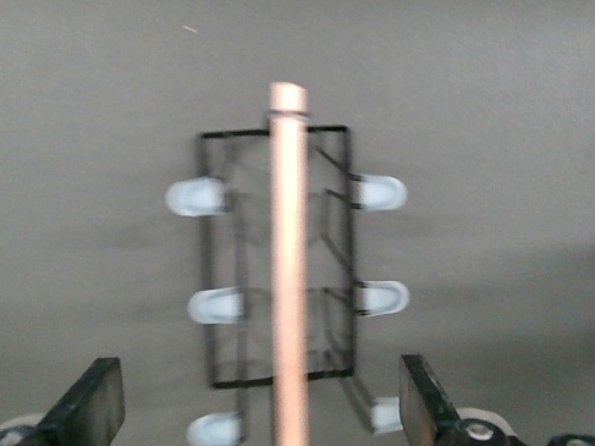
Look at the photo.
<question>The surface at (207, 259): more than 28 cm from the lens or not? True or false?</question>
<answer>true</answer>
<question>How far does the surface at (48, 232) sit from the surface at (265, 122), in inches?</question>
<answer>8.3 in</answer>
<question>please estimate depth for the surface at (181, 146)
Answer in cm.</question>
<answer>41.0 cm</answer>
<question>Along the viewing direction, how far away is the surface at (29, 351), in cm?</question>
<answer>41.7 cm</answer>
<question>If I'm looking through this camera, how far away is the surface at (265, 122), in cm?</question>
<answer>41.3 cm</answer>
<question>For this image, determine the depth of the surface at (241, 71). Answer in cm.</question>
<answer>40.7 cm</answer>
